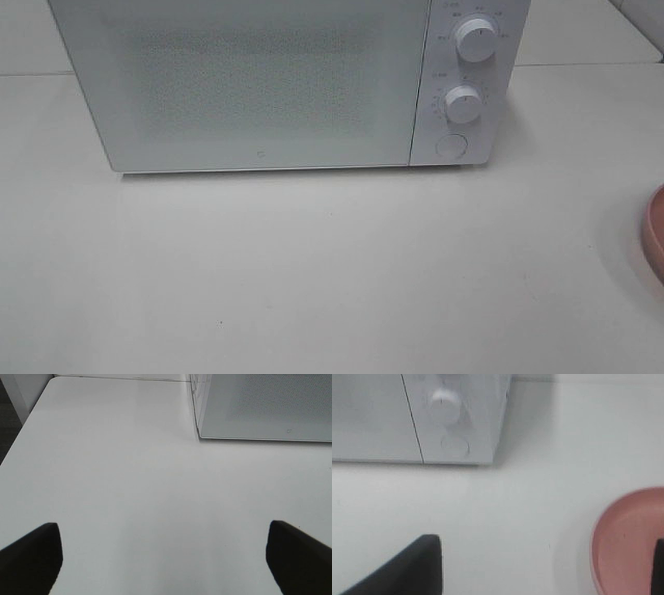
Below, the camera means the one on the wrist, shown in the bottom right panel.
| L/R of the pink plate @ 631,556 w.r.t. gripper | Right |
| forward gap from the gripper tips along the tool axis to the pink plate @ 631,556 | 266 mm |
